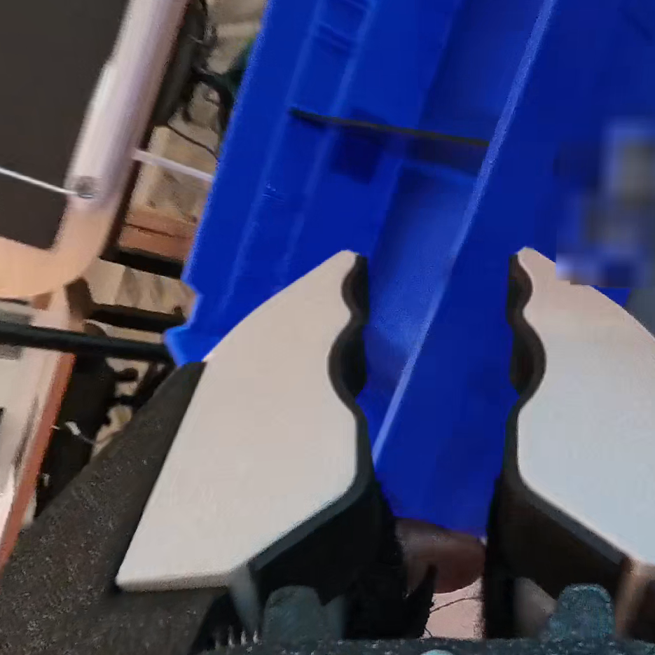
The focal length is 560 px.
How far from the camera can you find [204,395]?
0.093 m

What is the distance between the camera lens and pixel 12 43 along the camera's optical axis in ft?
0.983

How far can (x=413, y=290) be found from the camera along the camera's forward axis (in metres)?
0.316

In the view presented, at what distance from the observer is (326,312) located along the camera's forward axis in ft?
0.350

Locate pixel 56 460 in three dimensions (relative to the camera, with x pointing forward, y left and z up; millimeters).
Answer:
(1737, 703, -350)

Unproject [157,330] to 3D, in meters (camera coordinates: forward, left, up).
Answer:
(1.930, 0.508, 0.002)

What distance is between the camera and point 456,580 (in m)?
0.153

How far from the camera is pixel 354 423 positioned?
83 millimetres

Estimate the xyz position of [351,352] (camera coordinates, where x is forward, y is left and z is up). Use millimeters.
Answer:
(100, -5, -4)

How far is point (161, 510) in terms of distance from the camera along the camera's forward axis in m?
0.077

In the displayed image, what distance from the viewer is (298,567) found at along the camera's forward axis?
7.1 cm

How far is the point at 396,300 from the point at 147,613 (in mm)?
273

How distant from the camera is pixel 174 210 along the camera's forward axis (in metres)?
3.658
